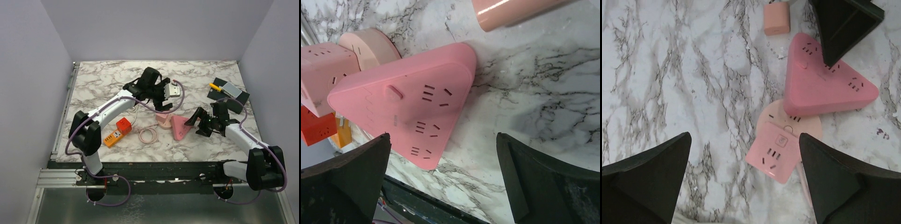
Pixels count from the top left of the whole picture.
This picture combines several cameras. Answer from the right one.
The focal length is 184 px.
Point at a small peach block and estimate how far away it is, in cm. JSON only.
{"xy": [776, 19], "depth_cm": 29.7}
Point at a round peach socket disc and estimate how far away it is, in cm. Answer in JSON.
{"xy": [812, 126], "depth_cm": 27.4}
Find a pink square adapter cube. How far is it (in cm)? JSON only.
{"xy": [777, 151], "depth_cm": 22.5}
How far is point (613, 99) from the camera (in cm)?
40.4
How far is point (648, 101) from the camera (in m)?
0.382
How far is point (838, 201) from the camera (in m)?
0.083
